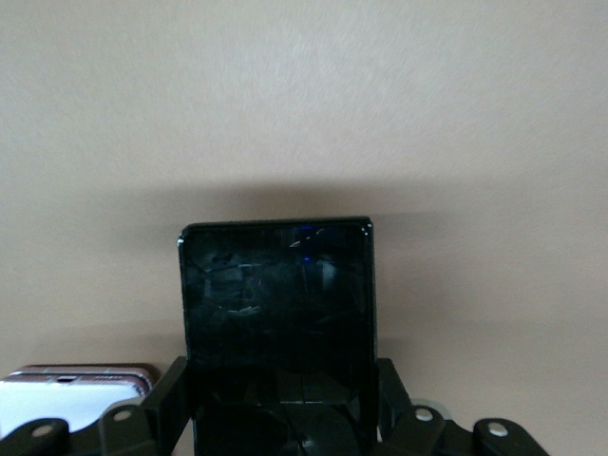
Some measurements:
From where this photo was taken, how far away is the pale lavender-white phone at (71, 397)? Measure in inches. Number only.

6.8

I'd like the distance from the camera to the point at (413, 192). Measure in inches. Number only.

6.3

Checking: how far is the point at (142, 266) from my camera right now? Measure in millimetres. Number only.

172

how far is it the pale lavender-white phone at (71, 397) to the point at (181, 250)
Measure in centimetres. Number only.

10.8

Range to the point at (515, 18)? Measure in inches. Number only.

5.7

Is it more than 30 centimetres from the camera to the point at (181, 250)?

No.

